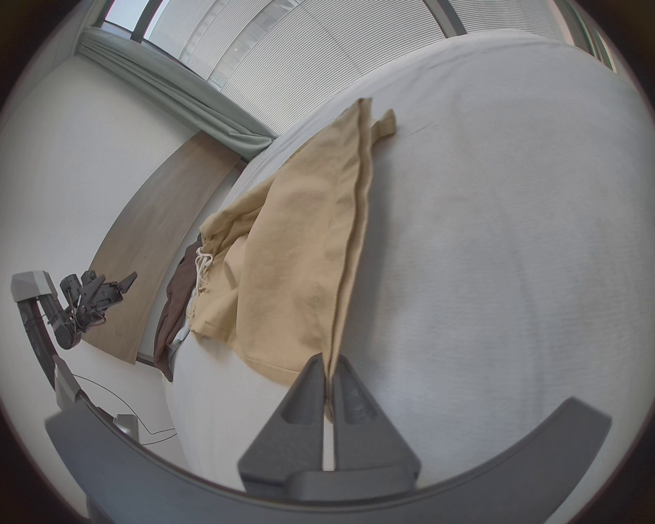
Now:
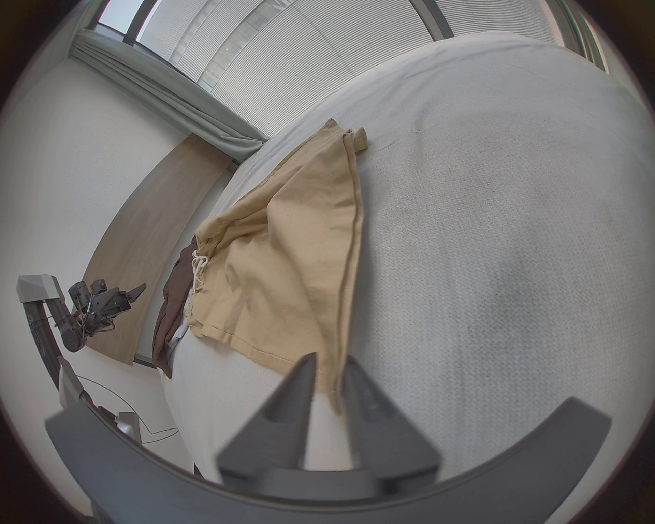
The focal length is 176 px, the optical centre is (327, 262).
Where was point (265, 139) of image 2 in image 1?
[275, 137]
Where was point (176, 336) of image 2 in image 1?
[178, 338]
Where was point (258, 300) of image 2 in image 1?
[267, 308]
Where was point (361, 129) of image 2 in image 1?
[390, 111]
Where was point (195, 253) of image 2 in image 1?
[199, 250]
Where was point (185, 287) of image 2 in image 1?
[189, 287]
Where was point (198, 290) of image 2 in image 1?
[201, 289]
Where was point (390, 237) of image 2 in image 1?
[444, 230]
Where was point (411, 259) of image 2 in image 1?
[477, 259]
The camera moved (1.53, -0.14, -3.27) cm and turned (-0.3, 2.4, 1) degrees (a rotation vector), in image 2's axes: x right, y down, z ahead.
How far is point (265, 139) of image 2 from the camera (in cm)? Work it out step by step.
Match in image 1: (275, 137)
Lens distortion: too large to triangulate
Estimated depth ≈ 105.7 cm
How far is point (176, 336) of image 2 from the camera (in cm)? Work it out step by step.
Match in image 1: (178, 338)
Lens distortion: too large to triangulate
Estimated depth ≈ 34.3 cm
